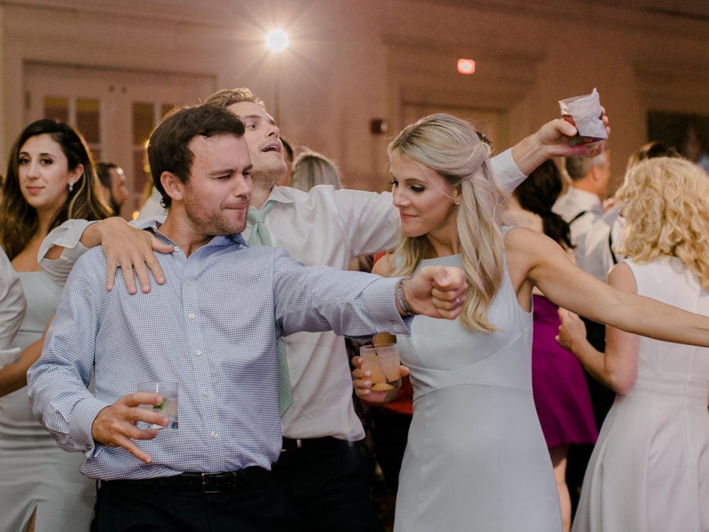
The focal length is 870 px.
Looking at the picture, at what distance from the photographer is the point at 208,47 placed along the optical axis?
641 cm

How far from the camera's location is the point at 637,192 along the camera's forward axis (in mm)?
2662

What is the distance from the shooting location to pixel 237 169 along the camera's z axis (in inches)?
78.7

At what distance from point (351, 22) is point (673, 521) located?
5316 millimetres

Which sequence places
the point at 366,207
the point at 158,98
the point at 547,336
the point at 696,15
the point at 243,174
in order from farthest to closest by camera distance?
the point at 696,15
the point at 158,98
the point at 547,336
the point at 366,207
the point at 243,174

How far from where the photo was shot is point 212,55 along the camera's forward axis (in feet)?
21.1

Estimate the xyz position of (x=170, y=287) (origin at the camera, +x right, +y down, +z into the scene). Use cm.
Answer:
(-41, 5, 194)

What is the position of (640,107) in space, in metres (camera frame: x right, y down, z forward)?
(2.73, -1.52, 8.35)

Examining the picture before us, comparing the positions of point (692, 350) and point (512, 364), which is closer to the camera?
point (512, 364)

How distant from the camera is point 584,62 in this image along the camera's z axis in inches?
317

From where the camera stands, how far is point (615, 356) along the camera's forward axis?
2535 millimetres

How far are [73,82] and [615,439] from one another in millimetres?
4706

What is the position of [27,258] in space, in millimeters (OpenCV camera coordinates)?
(-1084, -23, 2904)

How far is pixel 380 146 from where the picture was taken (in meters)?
7.09

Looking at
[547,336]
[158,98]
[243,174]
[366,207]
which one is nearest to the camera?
[243,174]

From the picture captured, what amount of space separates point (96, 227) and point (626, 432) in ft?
5.27

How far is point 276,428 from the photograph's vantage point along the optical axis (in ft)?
6.40

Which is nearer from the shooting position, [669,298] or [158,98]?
[669,298]

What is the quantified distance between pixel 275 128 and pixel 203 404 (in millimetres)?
952

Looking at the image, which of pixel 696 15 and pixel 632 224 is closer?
pixel 632 224

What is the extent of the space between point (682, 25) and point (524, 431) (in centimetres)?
765

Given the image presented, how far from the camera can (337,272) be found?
1839mm

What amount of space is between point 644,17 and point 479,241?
715 centimetres
